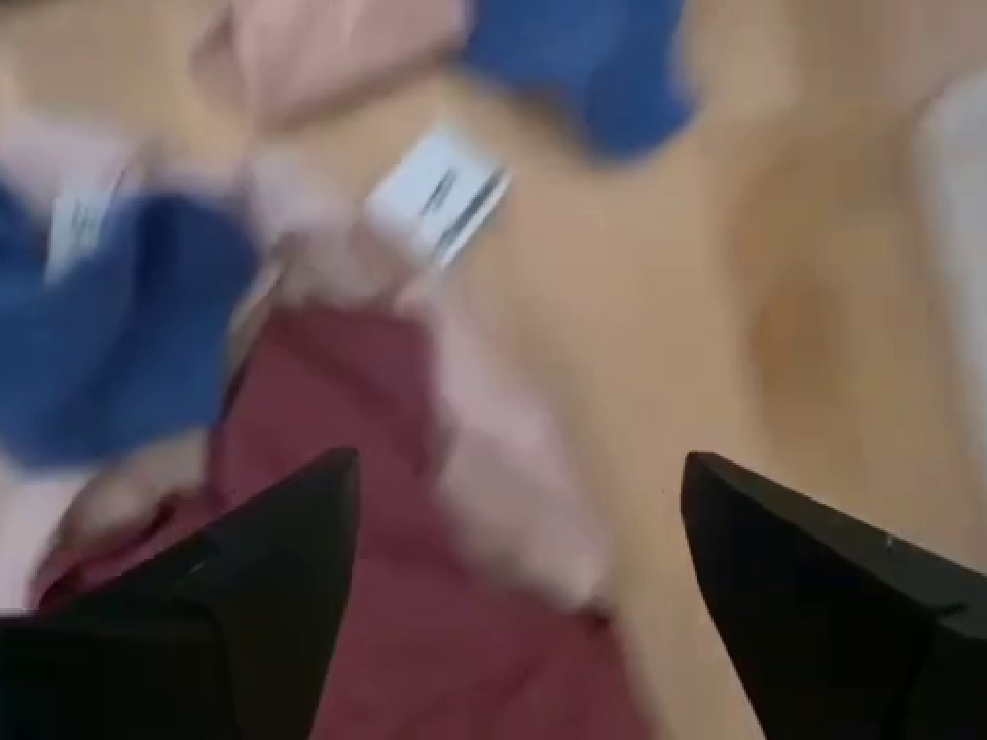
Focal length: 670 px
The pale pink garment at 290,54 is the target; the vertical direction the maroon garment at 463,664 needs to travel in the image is up.
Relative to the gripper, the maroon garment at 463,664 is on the left.
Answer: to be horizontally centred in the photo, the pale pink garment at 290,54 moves right.
